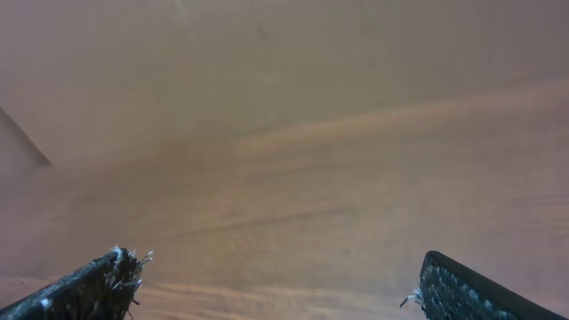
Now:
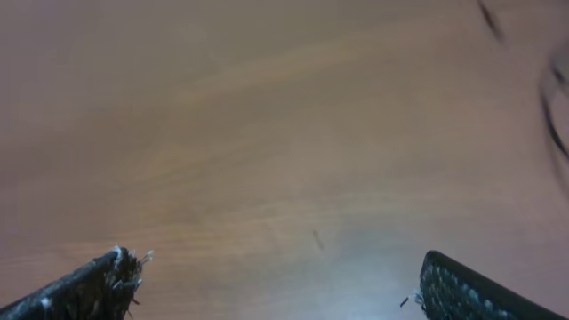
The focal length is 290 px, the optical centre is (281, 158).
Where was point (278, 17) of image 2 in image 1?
[352, 70]
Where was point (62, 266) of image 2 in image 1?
hidden
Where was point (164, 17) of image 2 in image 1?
[241, 65]
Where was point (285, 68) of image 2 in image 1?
[354, 121]
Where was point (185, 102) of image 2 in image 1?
[248, 146]
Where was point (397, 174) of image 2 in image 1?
[488, 270]
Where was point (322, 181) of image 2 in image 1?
[386, 261]
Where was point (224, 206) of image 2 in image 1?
[270, 269]
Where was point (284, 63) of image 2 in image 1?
[353, 116]
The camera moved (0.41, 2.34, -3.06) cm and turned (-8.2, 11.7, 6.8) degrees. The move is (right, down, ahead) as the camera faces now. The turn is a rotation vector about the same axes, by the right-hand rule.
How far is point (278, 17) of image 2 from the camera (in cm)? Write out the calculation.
Same point in image 1: (352, 70)
Lens distortion: small
Corrected for the turn = (352, 70) rotated by (8.2, -11.7, -6.8) degrees = (280, 21)
Parallax in y = 21 - 17 = 4 px, too small to triangulate
Estimated depth: about 54.6 cm
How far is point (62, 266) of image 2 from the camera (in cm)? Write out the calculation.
Same point in image 1: hidden, so can't triangulate
Estimated depth: about 37.6 cm
